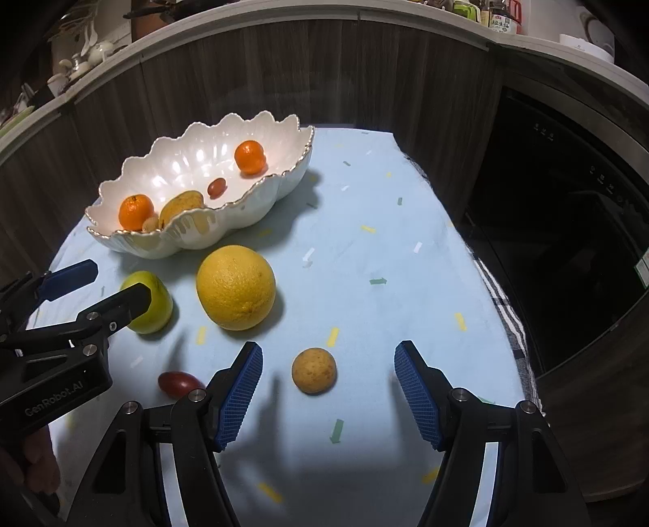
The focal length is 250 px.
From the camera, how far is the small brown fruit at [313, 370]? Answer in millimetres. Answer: Roughly 133 mm from the viewpoint.
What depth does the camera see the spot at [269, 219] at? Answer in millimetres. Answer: It's about 245 mm away.
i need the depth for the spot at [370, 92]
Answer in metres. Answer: The camera is 0.504 m from the spot at [370, 92].
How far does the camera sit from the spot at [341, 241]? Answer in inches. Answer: Close to 8.7 in.
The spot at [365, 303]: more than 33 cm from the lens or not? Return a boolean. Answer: false
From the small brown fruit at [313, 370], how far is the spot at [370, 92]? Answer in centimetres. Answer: 65.8 cm or so.
